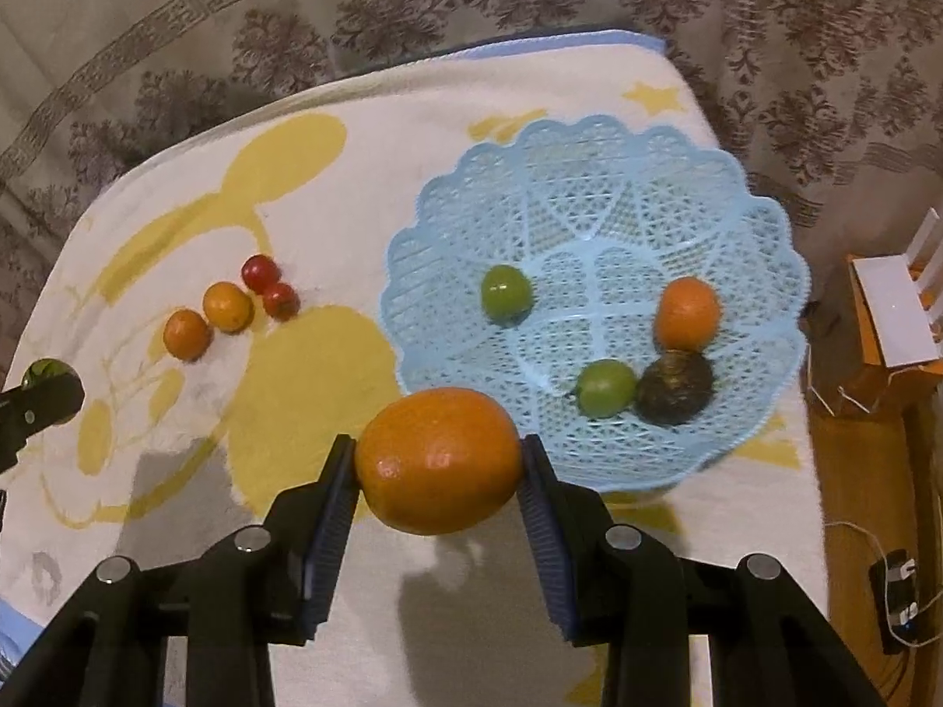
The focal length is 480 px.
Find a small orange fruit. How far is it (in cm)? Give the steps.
Pixel: (436, 460)
Endpoints: (361, 487), (517, 435)
Size in pixels = √((517 − 361)² + (487 − 435)²) = 164 px
Real size ≈ 3.8 cm
Depth = focal length × real size / size in pixels = 480 × 3.8 / 164 = 11.1 cm
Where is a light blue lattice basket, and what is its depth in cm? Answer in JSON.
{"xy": [601, 211], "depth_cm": 27.9}
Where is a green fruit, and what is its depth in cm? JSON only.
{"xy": [604, 383], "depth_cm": 21.5}
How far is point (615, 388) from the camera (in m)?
0.213
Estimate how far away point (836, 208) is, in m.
0.558
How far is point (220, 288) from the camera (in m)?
0.339
